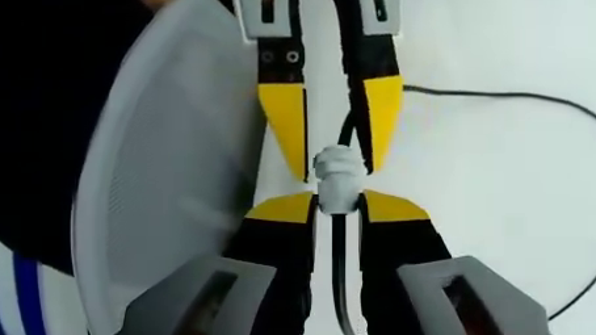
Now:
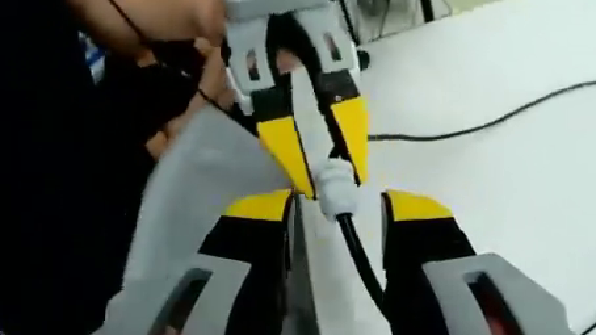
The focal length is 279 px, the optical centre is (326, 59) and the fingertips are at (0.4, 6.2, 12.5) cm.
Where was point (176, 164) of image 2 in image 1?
[153, 50]
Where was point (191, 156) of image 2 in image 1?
[170, 44]
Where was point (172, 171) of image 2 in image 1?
[148, 57]
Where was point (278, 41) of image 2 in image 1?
out of view
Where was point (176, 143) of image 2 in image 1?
[159, 21]
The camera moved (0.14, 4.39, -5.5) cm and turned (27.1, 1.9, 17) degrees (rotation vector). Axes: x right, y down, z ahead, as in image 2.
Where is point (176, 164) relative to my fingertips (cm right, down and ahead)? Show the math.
Same point in image 1: (153, 50)
Lens distortion: too large to triangulate
Depth ~ 26.7 cm
Right of the camera ~ -17.0 cm
Down from the camera ~ 12.0 cm
Offset = (right, down, depth) - fingertips = (-17.0, 12.0, 26.7) - (0.4, 6.2, 12.5) = (-17.4, 5.8, 14.2) cm
Is that point where the fingertips would close? no
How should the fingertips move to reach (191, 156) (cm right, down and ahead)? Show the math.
Same point in image 1: (170, 44)
Lens distortion: too large to triangulate
Depth ~ 28.7 cm
Right of the camera ~ -16.0 cm
Down from the camera ~ 11.6 cm
Offset = (right, down, depth) - fingertips = (-16.0, 11.6, 28.7) - (0.4, 6.2, 12.5) = (-16.4, 5.4, 16.2) cm
Is that point where the fingertips would close? no
